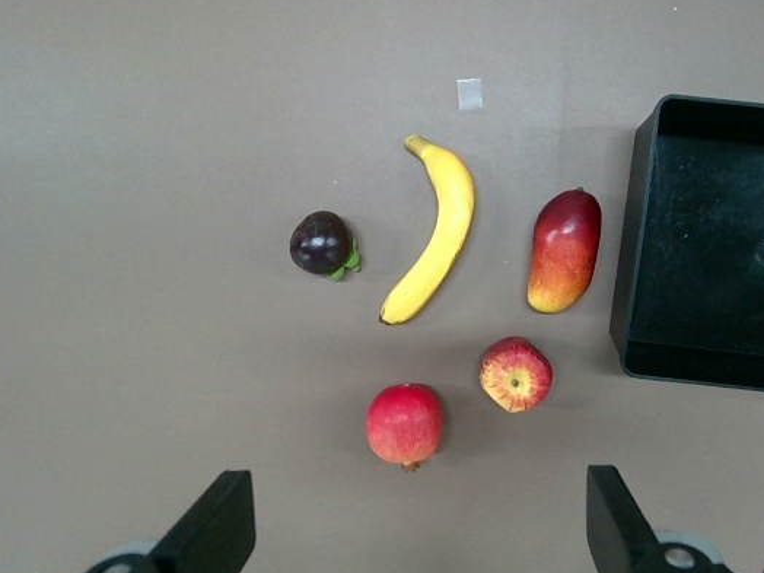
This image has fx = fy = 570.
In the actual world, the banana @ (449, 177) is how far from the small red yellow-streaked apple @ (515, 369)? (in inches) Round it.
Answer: 8 in
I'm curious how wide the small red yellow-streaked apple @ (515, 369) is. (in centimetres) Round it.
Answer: 7 cm
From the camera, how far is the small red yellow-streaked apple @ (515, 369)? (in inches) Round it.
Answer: 21 in
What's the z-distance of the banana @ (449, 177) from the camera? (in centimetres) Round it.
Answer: 54 cm
